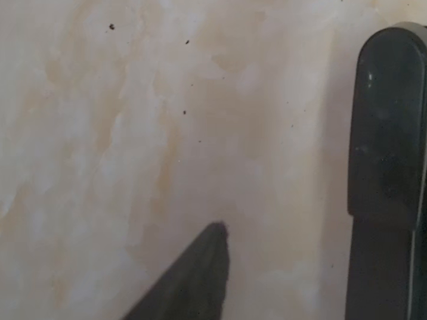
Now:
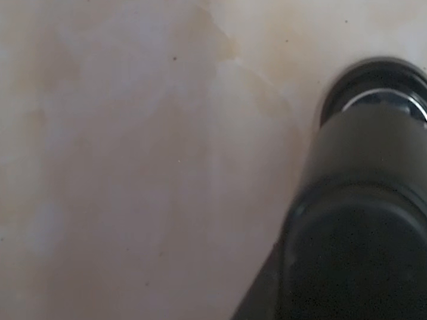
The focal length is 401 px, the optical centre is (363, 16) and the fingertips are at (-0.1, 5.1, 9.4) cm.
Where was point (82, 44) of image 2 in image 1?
out of view
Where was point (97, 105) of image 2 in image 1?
[293, 16]
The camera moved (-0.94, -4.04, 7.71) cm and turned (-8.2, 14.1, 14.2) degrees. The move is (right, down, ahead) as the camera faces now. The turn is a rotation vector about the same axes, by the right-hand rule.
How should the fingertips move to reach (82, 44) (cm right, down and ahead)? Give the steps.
In image 1: out of view, so can't triangulate
Depth by eye ≈ 12.7 cm
Right of the camera = (x − centre x) × depth ÷ focal length = (82 − 363) × 12.7 ÷ 401 = -8.9 cm
Down from the camera = (y − centre y) × depth ÷ focal length = (44 − 16) × 12.7 ÷ 401 = 0.9 cm
Offset = (right, down, depth) − fingertips = (-8.9, 0.9, 12.7) − (-0.1, 5.1, 9.4) = (-8.8, -4.2, 3.3) cm
If I closed now, would that point be between the fingertips? no
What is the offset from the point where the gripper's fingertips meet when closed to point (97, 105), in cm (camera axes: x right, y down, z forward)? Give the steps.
In image 1: (293, 16)
Lens distortion: small
With the camera's turn undone = (293, 16) rotated by (8.2, -14.1, -14.2) degrees = (179, -12)
Shift in y = -12 − 105 = -117 px
Pixels from centre = -12 − 16 = -28 px
Depth = (focal length × move down − pixels from centre × move ahead) ÷ shift = (401 × (-4.04) − (-28) × 7.71) ÷ (-117) = (-1620.04 − (-215.88)) ÷ (-117) = -1404.16 ÷ (-117) = 12.0 cm
Right of the camera ≈ -8.0 cm
Down from the camera ≈ 2.5 cm
Offset = (right, down, depth) − fingertips = (-8.0, 2.5, 12.0) − (-0.1, 5.1, 9.4) = (-7.9, -2.6, 2.6) cm
If I closed now, would that point be between the fingertips? no
